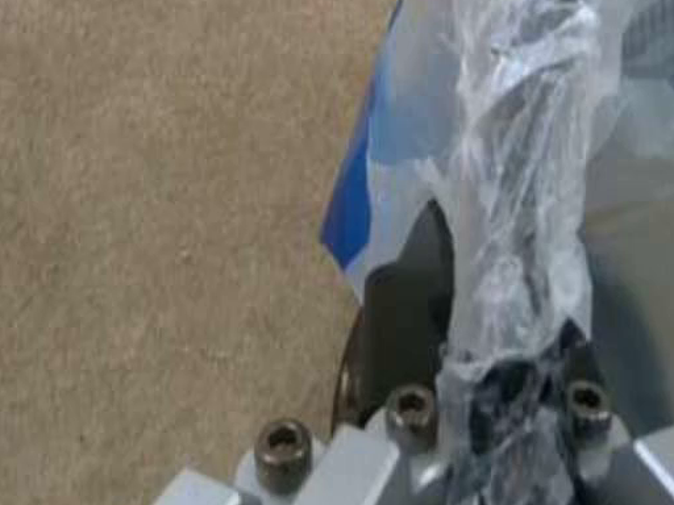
more distant: point <51, 483> or point <306, 133>: point <306, 133>
depth to point <545, 487>: 0.10 metres
measured depth of point <153, 247>: 0.42 metres
